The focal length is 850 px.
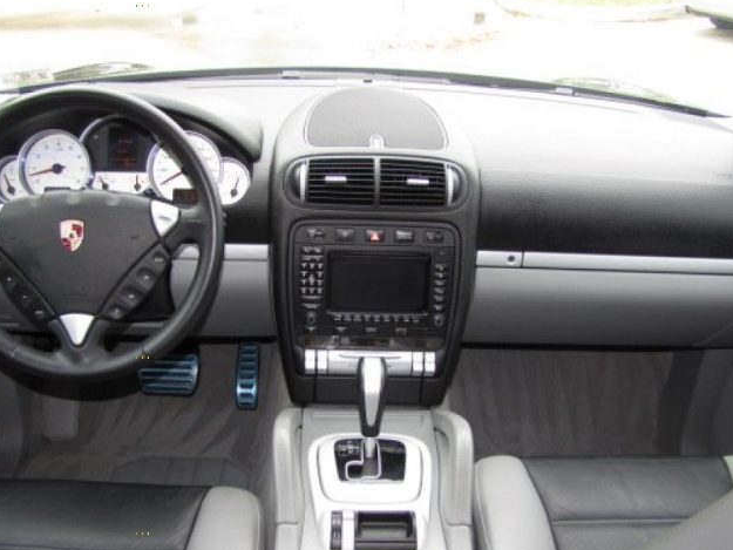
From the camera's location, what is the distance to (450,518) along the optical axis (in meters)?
2.17

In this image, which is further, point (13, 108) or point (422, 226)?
point (422, 226)

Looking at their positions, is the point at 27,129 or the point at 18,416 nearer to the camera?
the point at 27,129

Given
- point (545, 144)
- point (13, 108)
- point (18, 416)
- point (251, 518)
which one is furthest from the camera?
point (18, 416)

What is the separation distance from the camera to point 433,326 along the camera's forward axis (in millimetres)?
2387

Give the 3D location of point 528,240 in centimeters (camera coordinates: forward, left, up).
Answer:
(246, -47, 10)

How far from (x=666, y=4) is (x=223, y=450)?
246 cm

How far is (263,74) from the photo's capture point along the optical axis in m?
2.94

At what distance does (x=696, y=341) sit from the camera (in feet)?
9.17

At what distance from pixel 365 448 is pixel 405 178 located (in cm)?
75

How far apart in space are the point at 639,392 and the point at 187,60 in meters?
2.11

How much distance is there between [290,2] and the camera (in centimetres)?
309

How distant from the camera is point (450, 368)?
2.49 metres

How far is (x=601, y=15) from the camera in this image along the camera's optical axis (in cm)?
342

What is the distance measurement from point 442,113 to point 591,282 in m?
0.68

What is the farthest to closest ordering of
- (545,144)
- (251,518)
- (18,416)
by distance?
(18,416) > (545,144) > (251,518)

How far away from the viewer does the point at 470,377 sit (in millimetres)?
3338

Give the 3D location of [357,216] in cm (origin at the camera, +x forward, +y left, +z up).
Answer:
(225, 2, 15)

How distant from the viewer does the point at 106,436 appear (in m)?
3.11

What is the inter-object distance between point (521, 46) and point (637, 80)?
49 centimetres

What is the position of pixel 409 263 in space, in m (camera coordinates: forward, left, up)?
(2.30, -0.12, 0.03)

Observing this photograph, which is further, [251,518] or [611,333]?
[611,333]

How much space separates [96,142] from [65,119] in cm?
10
